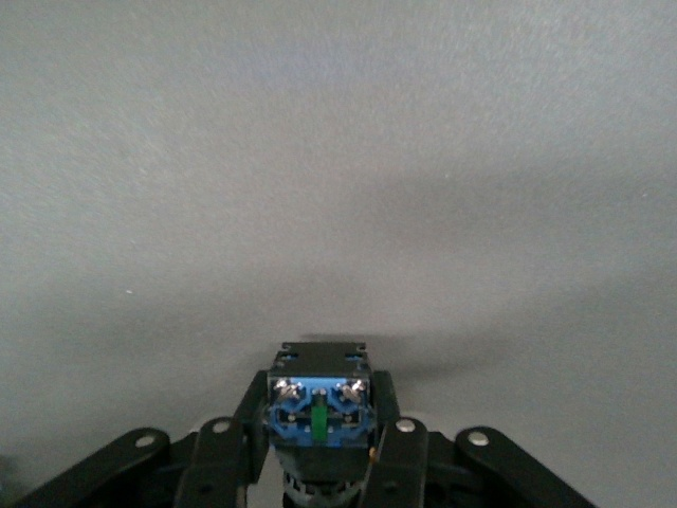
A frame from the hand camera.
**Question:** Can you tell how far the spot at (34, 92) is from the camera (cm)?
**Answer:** I'd say 15 cm.

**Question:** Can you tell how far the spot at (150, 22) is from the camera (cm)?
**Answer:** Close to 14 cm.

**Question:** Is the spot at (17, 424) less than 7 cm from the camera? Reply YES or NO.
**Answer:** NO

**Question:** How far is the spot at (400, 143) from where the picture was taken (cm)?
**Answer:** Close to 15 cm.

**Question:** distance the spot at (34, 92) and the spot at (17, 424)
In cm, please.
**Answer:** 14 cm or so.

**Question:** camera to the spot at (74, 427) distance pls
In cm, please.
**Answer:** Depth: 17 cm.

